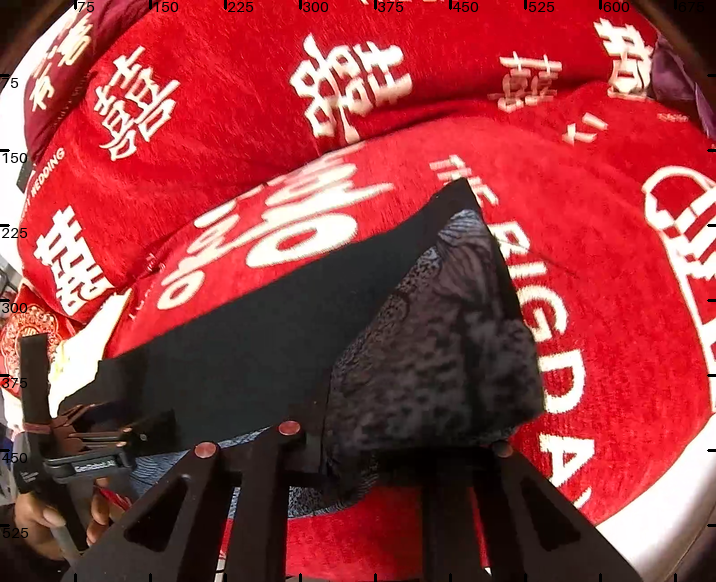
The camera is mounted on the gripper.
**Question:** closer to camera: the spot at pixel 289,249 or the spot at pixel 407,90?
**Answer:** The spot at pixel 289,249

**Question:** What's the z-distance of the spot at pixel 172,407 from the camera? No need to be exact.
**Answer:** 174 mm

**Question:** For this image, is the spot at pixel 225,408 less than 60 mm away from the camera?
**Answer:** No

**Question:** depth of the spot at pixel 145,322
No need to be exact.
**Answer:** 330 mm

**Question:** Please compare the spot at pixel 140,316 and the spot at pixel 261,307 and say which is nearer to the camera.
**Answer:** The spot at pixel 261,307

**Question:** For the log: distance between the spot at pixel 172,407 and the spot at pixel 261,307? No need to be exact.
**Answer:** 115 mm

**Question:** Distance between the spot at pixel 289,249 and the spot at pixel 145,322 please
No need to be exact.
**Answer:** 277 mm

